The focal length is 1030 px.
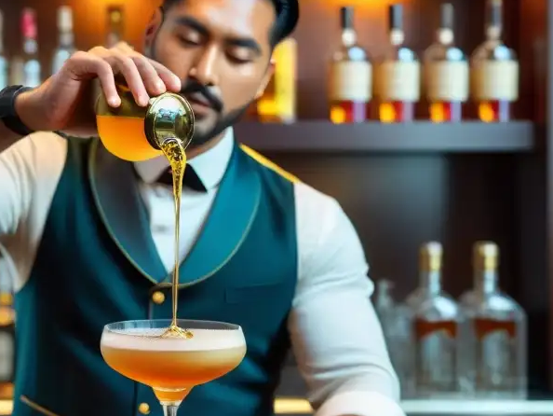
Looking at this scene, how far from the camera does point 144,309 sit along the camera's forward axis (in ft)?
5.39

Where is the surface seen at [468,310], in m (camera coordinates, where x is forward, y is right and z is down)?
(2.71, 0.50, 0.26)

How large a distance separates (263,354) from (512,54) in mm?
1358

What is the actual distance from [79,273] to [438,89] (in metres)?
1.33

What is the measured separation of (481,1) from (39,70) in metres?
1.24

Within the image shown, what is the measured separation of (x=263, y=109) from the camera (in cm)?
270

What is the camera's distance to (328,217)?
1.83 meters

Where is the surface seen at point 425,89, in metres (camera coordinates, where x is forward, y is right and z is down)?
(2.80, 0.40, -0.31)

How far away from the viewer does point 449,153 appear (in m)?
2.93

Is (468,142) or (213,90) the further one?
(468,142)

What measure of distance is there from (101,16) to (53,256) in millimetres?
1312

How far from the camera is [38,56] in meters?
2.84

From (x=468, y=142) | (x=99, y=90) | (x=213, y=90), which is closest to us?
(x=99, y=90)

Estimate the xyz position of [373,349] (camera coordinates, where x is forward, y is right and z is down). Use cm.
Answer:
(164, 15, 22)

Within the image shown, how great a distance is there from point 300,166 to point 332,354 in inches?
51.6

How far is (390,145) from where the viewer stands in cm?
264

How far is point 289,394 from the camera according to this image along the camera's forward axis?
2.55m

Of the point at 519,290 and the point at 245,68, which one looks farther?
the point at 519,290

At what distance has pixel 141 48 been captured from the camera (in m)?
2.82

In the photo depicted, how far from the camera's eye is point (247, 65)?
170 centimetres

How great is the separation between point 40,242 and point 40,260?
0.03 m

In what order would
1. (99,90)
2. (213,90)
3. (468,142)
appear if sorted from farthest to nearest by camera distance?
(468,142) > (213,90) > (99,90)

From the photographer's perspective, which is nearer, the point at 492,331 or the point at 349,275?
the point at 349,275
